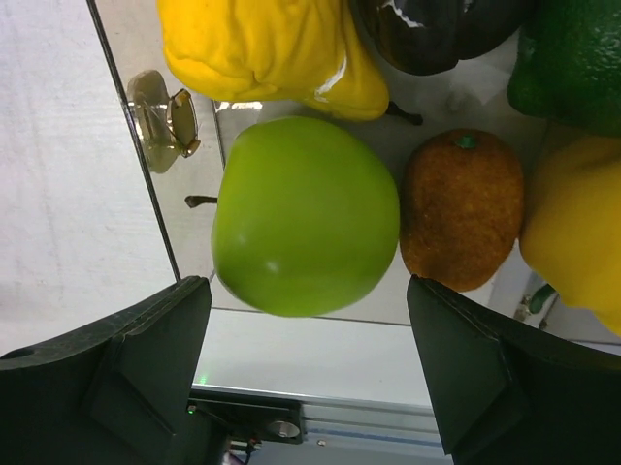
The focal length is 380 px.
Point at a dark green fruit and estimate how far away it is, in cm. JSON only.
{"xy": [573, 58], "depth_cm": 10.3}
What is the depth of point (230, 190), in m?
0.13
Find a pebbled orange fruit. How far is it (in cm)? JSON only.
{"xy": [461, 207], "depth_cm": 13.4}
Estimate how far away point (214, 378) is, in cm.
33.9
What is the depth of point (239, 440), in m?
0.39
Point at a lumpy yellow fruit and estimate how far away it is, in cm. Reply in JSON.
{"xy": [262, 47], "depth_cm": 10.2}
